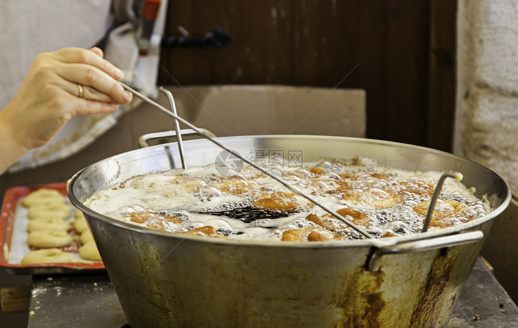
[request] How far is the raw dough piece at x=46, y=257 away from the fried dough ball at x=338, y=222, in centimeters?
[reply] 64.2 centimeters.
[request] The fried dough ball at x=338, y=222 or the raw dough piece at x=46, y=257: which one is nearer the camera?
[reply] The fried dough ball.
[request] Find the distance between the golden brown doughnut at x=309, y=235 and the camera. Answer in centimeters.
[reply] 86.9 centimeters.
